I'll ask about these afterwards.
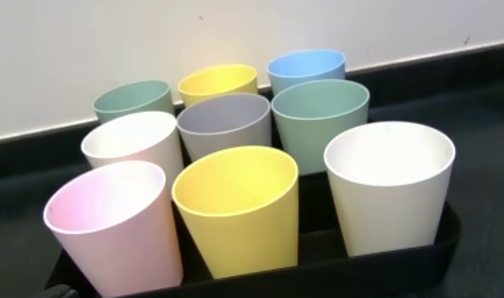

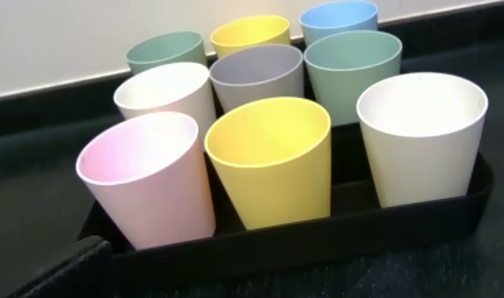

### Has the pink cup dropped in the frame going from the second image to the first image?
Yes.

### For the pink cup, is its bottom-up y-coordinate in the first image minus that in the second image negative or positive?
Negative.

